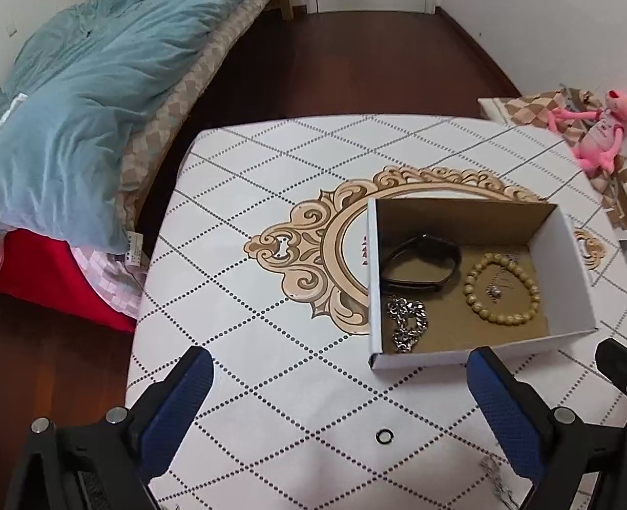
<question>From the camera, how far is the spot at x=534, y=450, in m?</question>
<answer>0.054 m</answer>
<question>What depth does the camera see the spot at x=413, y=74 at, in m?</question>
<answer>1.238 m</answer>
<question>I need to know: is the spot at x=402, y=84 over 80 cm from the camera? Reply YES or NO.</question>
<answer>YES</answer>
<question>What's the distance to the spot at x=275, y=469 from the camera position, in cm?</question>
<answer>20.9 cm</answer>
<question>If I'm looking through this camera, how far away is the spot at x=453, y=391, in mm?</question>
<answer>223 mm</answer>
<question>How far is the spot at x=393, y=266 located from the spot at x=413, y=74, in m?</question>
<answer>1.337 m</answer>
